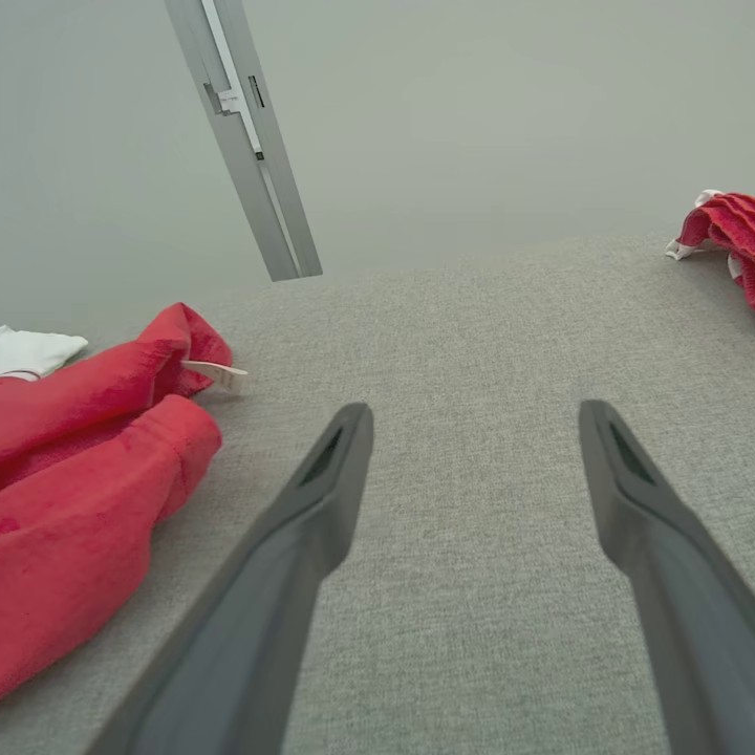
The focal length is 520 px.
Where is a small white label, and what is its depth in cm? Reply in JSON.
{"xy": [221, 373], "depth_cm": 27.0}
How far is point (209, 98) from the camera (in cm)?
61.3
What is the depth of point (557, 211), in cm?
71.4
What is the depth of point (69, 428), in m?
0.222
